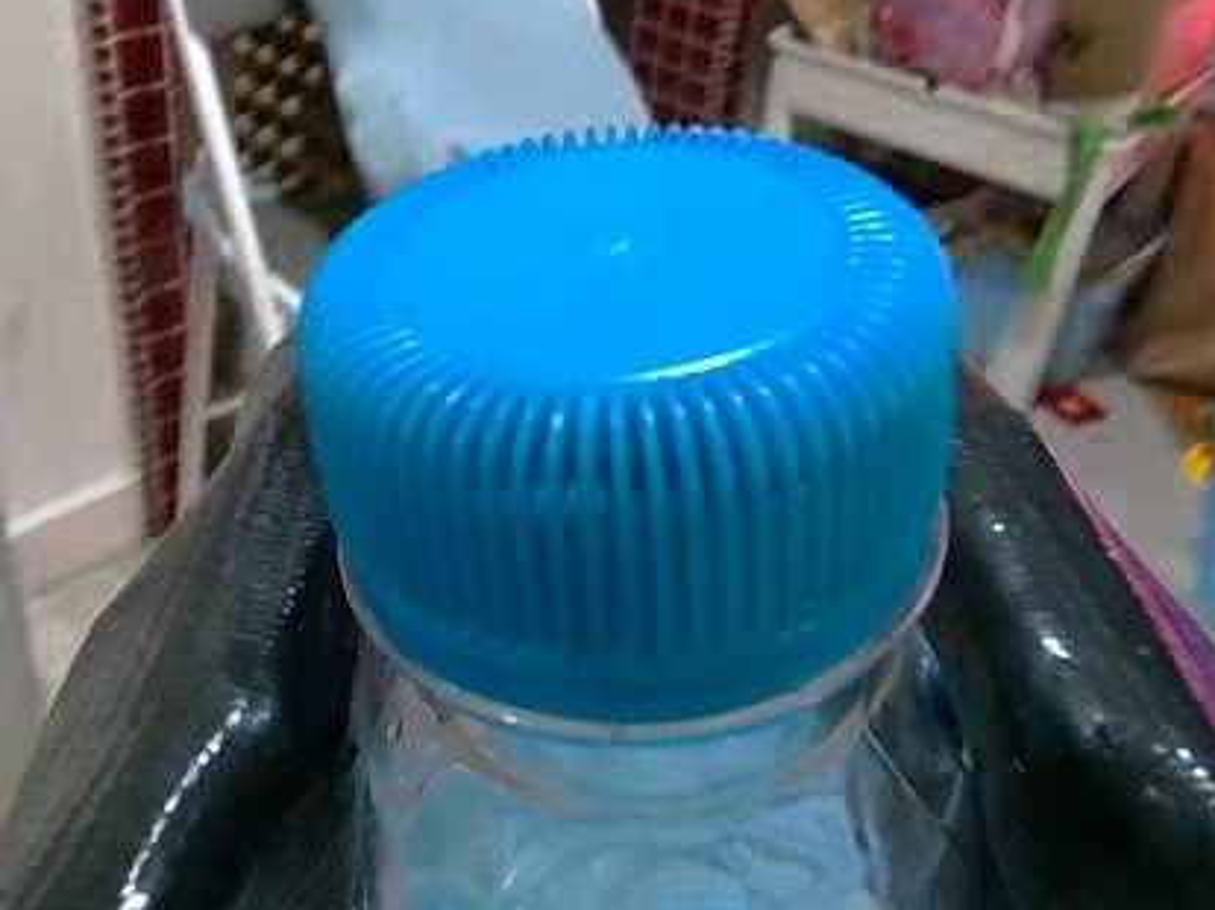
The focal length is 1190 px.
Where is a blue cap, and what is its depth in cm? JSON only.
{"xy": [629, 383], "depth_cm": 5.6}
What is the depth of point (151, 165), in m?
1.078
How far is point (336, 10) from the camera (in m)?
0.944
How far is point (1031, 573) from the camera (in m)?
0.065
